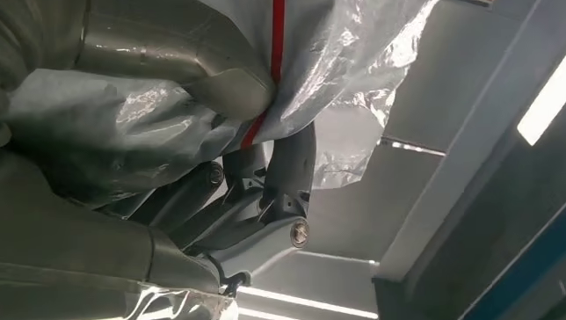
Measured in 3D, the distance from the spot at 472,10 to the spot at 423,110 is 0.63 meters.
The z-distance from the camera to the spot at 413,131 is 2.50 meters.
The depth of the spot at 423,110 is 2.42 meters.
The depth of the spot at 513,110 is 2.28 meters.
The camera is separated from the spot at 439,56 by 2.24 meters.
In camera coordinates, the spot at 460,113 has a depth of 2.38 meters.
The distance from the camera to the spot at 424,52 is 2.24 meters.
